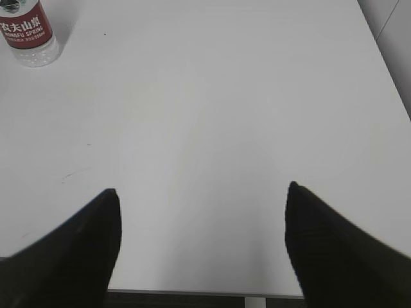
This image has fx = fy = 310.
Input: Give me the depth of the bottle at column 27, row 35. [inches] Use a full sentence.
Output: The bottle at column 27, row 35 sits 15.7 inches from the camera.
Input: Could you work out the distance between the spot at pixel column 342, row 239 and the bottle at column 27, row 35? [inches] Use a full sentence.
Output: As the crow flies, the spot at pixel column 342, row 239 to the bottle at column 27, row 35 is 17.3 inches.
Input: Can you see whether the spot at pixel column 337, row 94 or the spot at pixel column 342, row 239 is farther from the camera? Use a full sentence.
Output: Comparing the spot at pixel column 337, row 94 with the spot at pixel column 342, row 239, the object at greater depth is the spot at pixel column 337, row 94.
